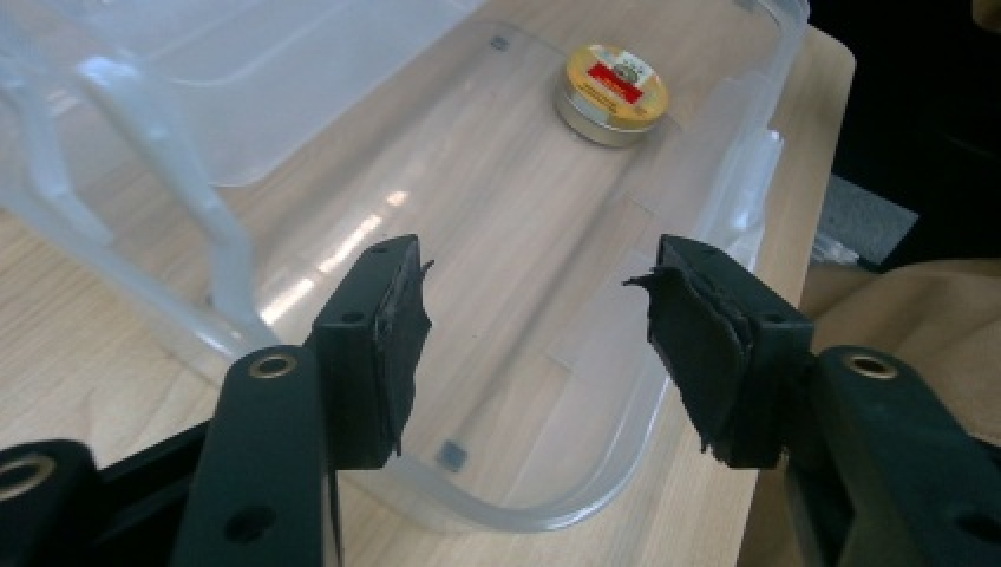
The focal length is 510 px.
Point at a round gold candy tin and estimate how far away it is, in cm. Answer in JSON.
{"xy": [610, 88], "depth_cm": 31.6}
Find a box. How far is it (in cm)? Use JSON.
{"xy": [241, 135], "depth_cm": 26.8}
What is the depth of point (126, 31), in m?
0.283
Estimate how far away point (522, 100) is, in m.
0.332
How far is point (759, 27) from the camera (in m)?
0.453
